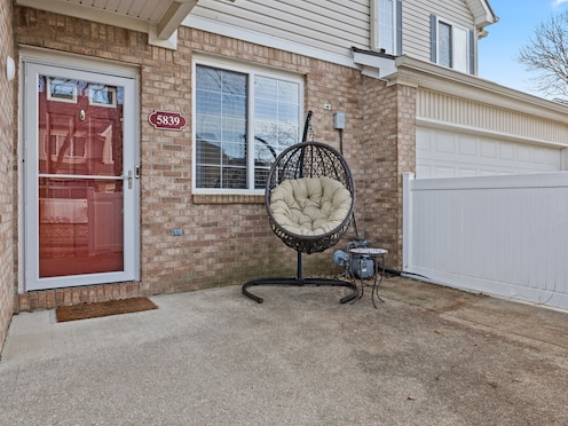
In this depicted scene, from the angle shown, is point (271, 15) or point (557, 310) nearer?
point (557, 310)

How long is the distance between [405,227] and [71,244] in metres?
3.71

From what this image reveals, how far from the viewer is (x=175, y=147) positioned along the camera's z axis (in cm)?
376

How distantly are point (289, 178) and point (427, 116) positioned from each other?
2249 mm

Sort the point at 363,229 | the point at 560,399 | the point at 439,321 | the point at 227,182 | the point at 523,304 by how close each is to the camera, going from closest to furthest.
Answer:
the point at 560,399 → the point at 439,321 → the point at 523,304 → the point at 227,182 → the point at 363,229

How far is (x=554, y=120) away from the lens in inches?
279

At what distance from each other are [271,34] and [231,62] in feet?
2.21

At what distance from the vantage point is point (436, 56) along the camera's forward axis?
7.30m

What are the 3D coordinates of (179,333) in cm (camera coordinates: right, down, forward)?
(-73, 84, 268)

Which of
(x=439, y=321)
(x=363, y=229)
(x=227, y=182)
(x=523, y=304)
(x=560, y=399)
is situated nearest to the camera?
(x=560, y=399)

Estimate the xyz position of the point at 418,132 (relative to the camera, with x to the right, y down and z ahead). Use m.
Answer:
(1.85, -1.12, 5.22)

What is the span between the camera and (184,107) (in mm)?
3801

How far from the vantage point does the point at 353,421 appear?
1635 mm

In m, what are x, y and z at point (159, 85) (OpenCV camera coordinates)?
(-1.21, -1.24, 3.66)

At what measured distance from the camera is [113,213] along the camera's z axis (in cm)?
359

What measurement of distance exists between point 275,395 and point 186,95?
3000 millimetres

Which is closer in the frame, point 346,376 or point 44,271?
point 346,376

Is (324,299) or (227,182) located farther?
(227,182)

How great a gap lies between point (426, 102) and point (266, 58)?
90.4 inches

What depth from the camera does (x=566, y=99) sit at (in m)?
13.1

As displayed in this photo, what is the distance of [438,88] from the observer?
5167mm

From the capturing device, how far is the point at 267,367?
2159 mm

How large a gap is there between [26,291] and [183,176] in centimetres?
165
